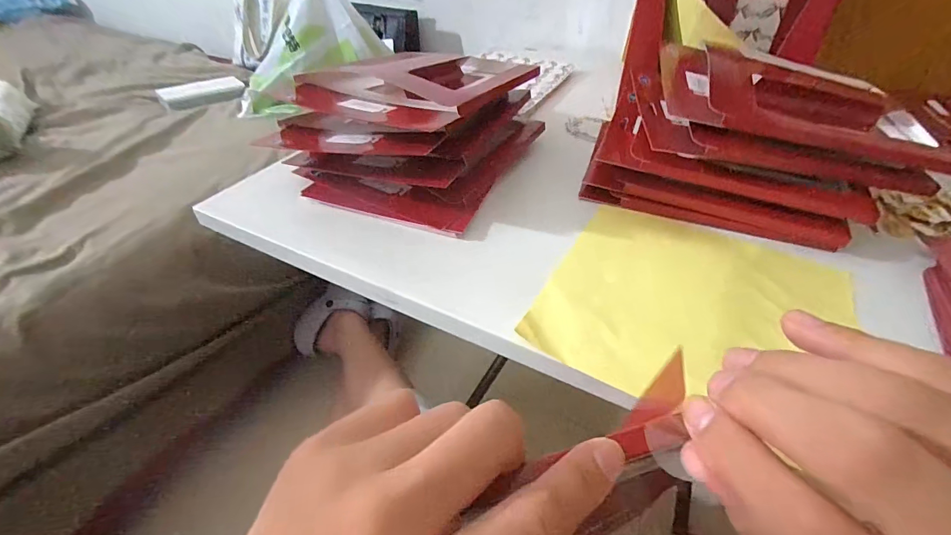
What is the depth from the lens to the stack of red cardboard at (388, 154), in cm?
44.7
